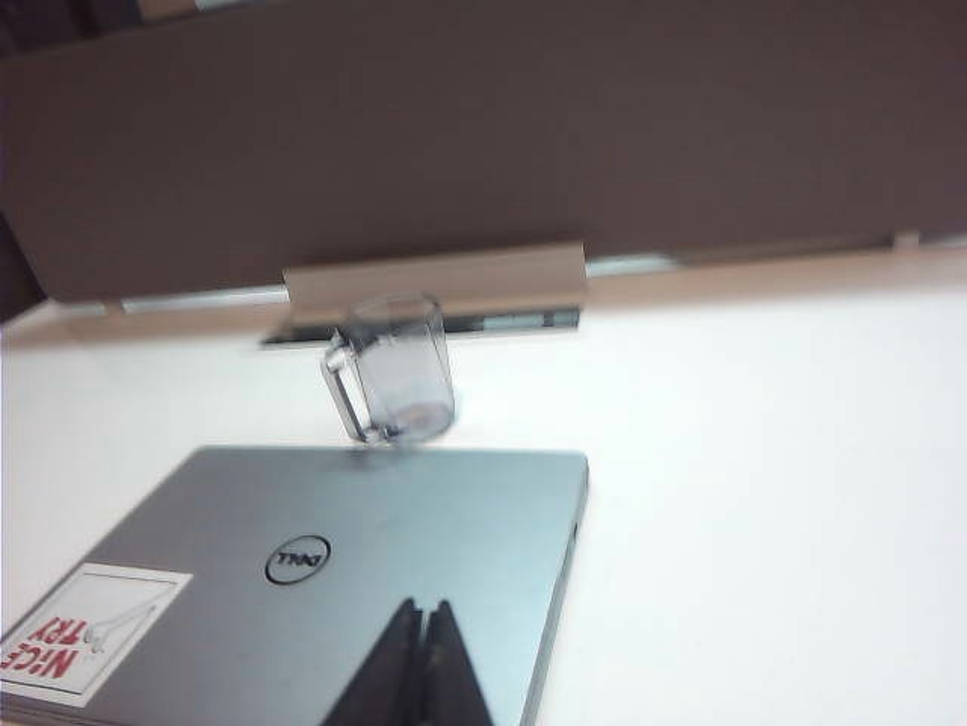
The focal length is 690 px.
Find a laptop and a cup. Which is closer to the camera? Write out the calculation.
Laptop: pixel (239, 598), depth ≈ 40.2 cm
Cup: pixel (390, 341), depth ≈ 49.7 cm
Depths: 40.2 < 49.7
Closer: laptop
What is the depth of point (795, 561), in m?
0.38
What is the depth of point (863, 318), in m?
0.60
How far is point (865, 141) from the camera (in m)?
0.64
